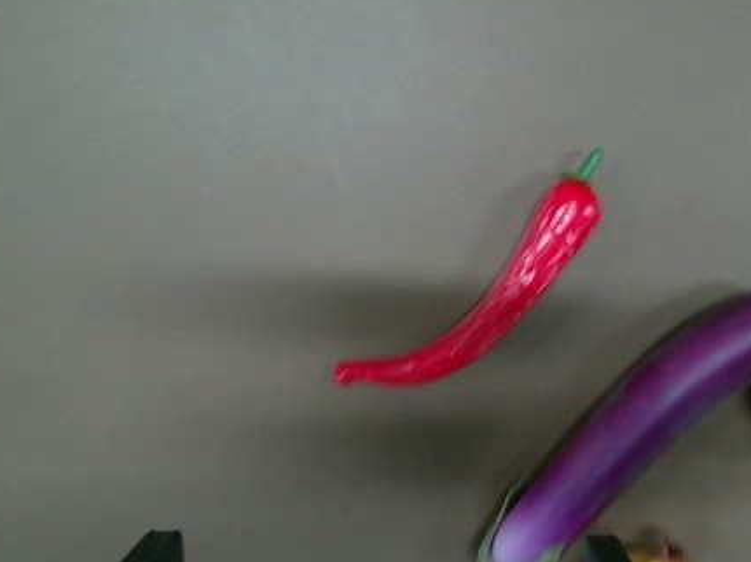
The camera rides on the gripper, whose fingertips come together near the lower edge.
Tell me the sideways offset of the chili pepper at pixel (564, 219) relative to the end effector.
right 7.6 cm
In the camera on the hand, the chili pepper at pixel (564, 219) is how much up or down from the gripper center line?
up 8.3 cm
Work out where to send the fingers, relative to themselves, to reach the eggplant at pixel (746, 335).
right 16.9 cm / up 2.5 cm / forward 17.6 cm
